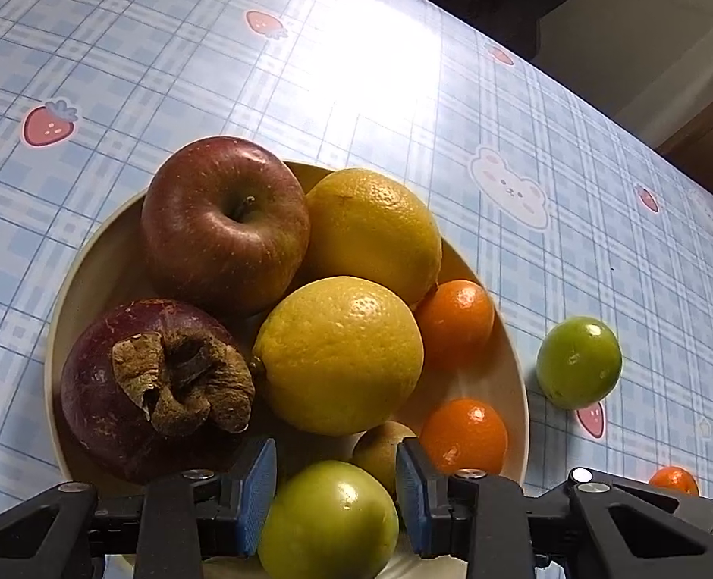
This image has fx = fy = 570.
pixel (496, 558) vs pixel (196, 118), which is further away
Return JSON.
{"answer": "pixel (196, 118)"}
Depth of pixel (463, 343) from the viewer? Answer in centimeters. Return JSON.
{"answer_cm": 23.5}
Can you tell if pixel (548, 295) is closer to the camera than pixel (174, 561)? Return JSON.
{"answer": false}
